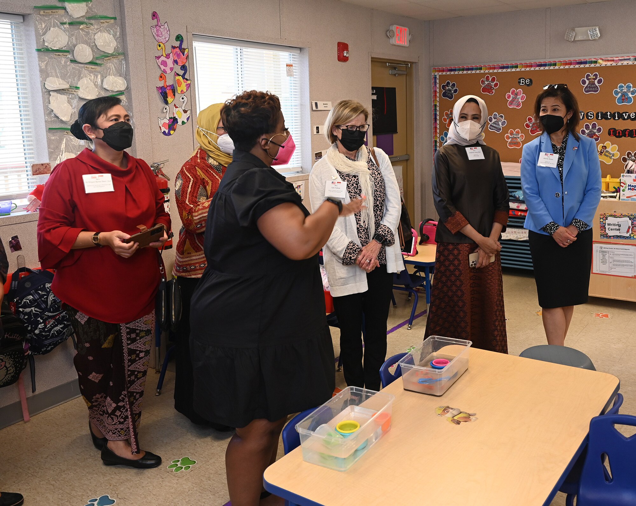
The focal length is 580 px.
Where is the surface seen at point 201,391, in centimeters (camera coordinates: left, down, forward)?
(39, 47, 197)

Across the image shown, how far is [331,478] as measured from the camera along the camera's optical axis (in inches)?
58.2

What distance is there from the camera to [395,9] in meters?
6.17

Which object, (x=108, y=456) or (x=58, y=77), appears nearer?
(x=108, y=456)

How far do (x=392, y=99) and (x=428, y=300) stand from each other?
301 cm

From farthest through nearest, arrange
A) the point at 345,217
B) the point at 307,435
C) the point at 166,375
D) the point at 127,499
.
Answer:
the point at 166,375 → the point at 345,217 → the point at 127,499 → the point at 307,435

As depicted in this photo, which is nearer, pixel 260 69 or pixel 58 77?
pixel 58 77

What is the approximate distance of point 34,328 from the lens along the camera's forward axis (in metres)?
3.08

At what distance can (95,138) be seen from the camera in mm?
2664

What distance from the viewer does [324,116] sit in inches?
221

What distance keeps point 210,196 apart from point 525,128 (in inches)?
184

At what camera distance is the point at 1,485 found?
2762 mm

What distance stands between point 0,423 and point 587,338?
158 inches

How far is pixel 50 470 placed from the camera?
288 centimetres

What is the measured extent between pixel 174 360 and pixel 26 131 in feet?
5.91

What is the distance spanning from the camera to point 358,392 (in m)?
1.90

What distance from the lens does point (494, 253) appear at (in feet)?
11.2

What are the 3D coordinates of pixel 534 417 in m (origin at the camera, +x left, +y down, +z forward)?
(-0.66, 0.50, 1.77)

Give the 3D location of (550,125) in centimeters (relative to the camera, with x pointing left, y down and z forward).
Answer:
(-133, -73, 334)

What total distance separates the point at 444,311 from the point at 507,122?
3836mm

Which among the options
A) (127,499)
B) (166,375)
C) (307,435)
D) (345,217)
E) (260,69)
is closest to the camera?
(307,435)

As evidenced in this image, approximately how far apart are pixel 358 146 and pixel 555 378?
1.52 metres

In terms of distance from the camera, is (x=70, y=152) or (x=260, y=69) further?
(x=260, y=69)
